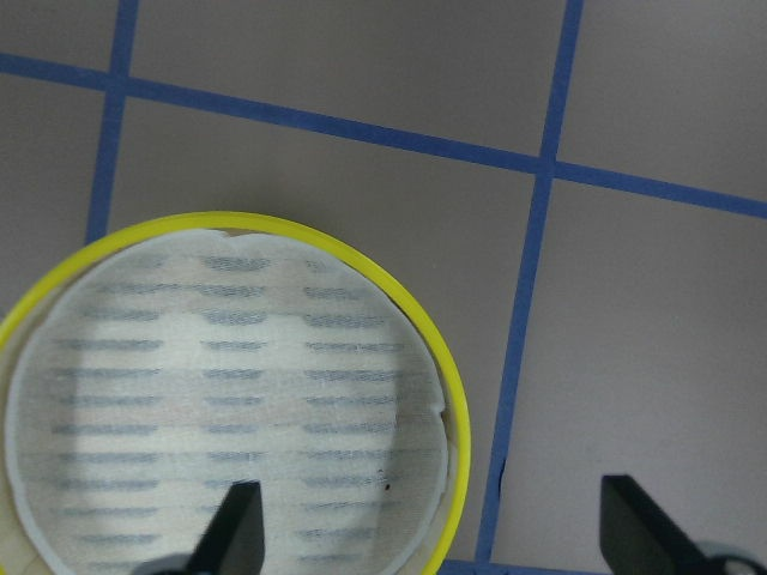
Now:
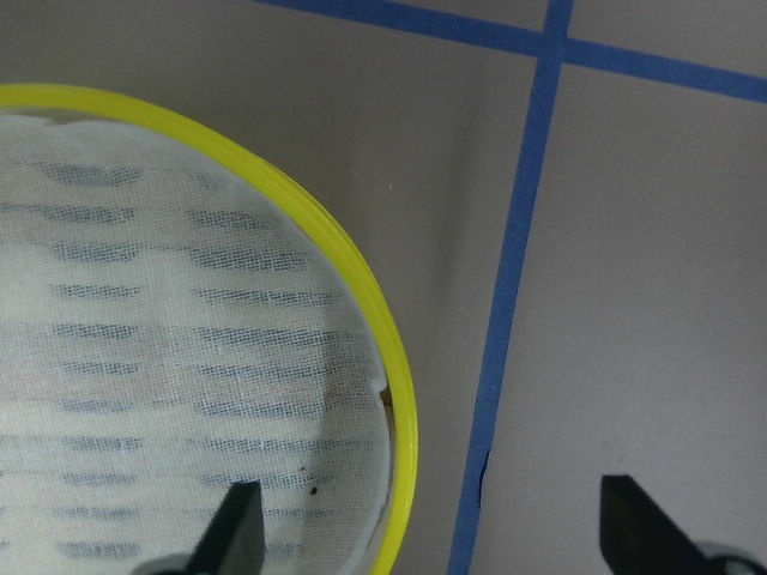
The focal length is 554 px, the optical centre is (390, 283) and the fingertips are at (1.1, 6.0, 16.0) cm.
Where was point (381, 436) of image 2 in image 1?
[438, 445]
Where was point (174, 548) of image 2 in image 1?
[285, 533]
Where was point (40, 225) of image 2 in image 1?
[198, 300]
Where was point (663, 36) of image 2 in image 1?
[620, 159]
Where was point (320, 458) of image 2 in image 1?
[392, 462]
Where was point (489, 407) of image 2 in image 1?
[505, 424]
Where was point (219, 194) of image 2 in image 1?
[328, 276]
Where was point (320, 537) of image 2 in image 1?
[391, 521]
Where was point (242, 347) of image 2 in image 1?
[339, 383]
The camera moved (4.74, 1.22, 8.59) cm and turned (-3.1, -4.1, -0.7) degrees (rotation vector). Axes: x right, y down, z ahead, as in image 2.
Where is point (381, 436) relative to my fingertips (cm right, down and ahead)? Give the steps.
In image 1: (438, 445)
Lens distortion: small
With the camera's turn undone = (438, 445) rotated by (3.1, 4.1, 0.7) degrees = (475, 415)
Parallax in x = 475 - 381 = 94 px
Pixels from centre = 475 - 390 = 85 px
Depth = (focal length * move right - pixels from centre * move ahead) / parallax = (554 * 4.74 - 85 * 8.59) / 94 = (2625.96 - 730.15) / 94 = 1895.81 / 94 = 20.2 cm
Right of the camera = (x - centre x) * depth / focal length = (381 - 390) * 20.2 / 554 = -0.3 cm
Down from the camera = (y - centre y) * depth / focal length = (436 - 283) * 20.2 / 554 = 5.6 cm
Offset = (right, down, depth) - fingertips = (-0.3, 5.6, 20.2) - (1.1, 6.0, 16.0) = (-1.4, -0.4, 4.2) cm
Is that point where the fingertips would close? no
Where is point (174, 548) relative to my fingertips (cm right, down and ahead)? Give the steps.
In image 1: (285, 533)
Lens distortion: small
With the camera's turn undone = (285, 533) rotated by (3.1, 4.1, 0.7) degrees = (325, 494)
Parallax in x = 325 - 174 = 151 px
Pixels from centre = 325 - 390 = -65 px
Depth = (focal length * move right - pixels from centre * move ahead) / parallax = (554 * 4.74 - (-65) * 8.59) / 151 = (2625.96 - (-558.35)) / 151 = 3184.31 / 151 = 21.1 cm
Right of the camera = (x - centre x) * depth / focal length = (174 - 390) * 21.1 / 554 = -8.2 cm
Down from the camera = (y - centre y) * depth / focal length = (548 - 283) * 21.1 / 554 = 10.1 cm
Offset = (right, down, depth) - fingertips = (-8.2, 10.1, 21.1) - (1.1, 6.0, 16.0) = (-9.3, 4.1, 5.1) cm
Is that point where the fingertips would close? no
